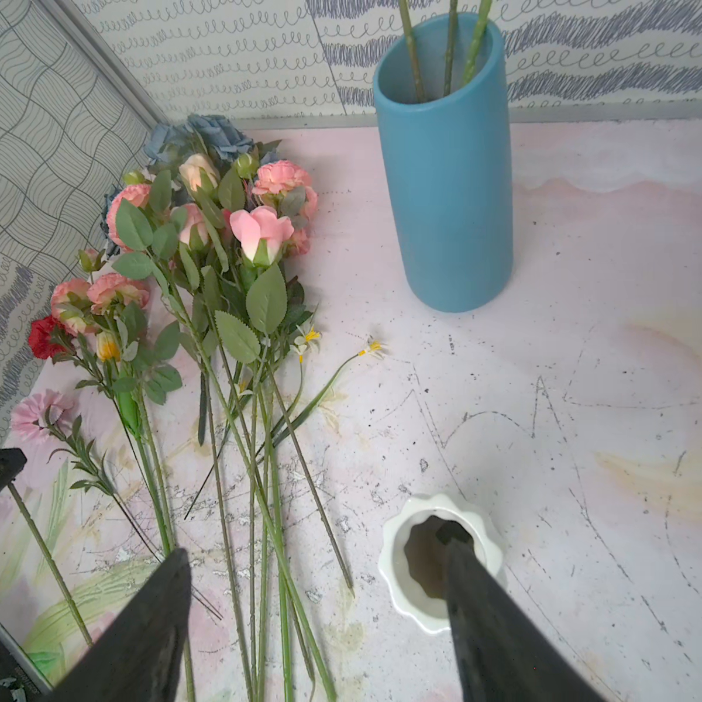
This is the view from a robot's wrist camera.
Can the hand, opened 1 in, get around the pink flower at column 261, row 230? Nope
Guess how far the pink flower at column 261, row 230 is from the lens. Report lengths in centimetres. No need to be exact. 39 cm
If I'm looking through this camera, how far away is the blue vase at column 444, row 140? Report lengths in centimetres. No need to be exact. 22 cm
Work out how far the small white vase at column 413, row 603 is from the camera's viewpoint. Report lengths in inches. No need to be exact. 7 in
